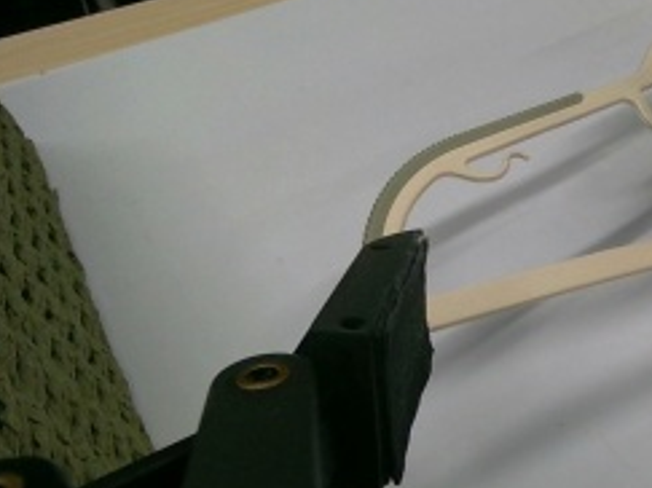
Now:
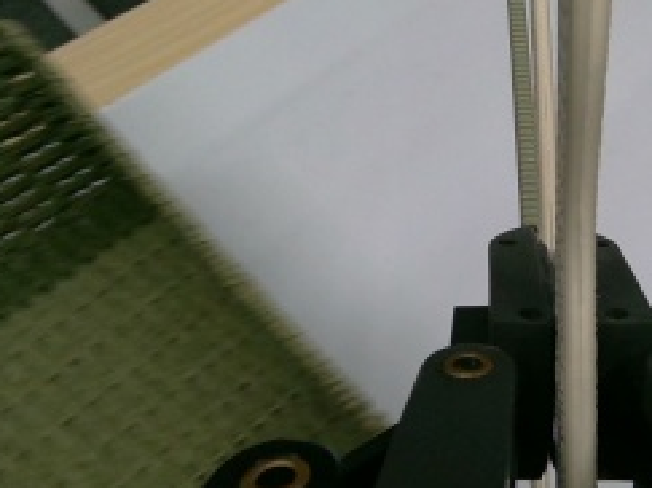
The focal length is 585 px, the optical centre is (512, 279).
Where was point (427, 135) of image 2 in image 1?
[374, 136]
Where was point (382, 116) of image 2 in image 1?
[327, 113]
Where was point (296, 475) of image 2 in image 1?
on the gripper
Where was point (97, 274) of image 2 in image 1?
out of view
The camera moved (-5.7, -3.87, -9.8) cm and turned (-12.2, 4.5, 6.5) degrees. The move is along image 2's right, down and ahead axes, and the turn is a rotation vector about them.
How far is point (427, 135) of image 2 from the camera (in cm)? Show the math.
Match in image 1: (374, 136)
Lens distortion: small
Corrected for the turn = (374, 136) rotated by (12.2, -4.5, -6.5) degrees = (287, 11)
Shift in x = 287 - 427 = -140 px
Pixels from centre = 287 - 512 = -225 px
Depth = (focal length * move right - pixels from centre * move ahead) / shift = (585 * (-5.7) - (-225) * (-9.8)) / (-140) = (-3334.5 - 2205) / (-140) = -5539.5 / (-140) = 39.6 cm
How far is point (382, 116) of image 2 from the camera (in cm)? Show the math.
Match in image 1: (327, 113)
Lens distortion: small
Corrected for the turn = (327, 113) rotated by (12.2, -4.5, -6.5) degrees = (229, -12)
Shift in x = 229 - 382 = -153 px
Pixels from centre = 229 - 512 = -283 px
Depth = (focal length * move right - pixels from centre * move ahead) / shift = (585 * (-5.7) - (-283) * (-9.8)) / (-153) = (-3334.5 - 2773.4) / (-153) = -6107.9 / (-153) = 39.9 cm
